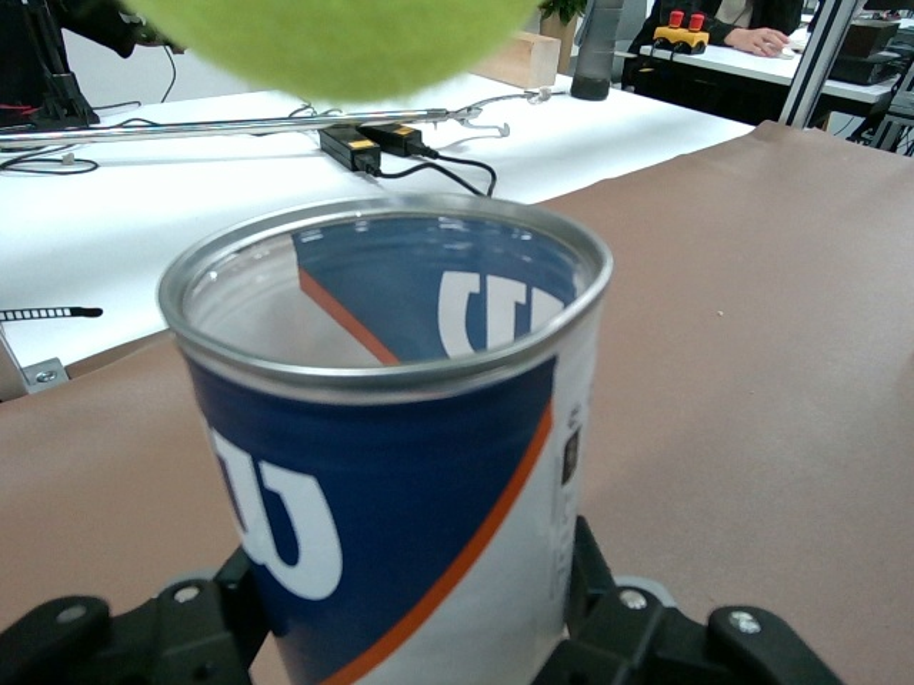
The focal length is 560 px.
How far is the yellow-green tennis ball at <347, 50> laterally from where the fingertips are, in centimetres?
1.5 cm to the left
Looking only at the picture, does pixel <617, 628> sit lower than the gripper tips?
yes
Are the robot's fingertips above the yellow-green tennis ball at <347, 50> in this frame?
no
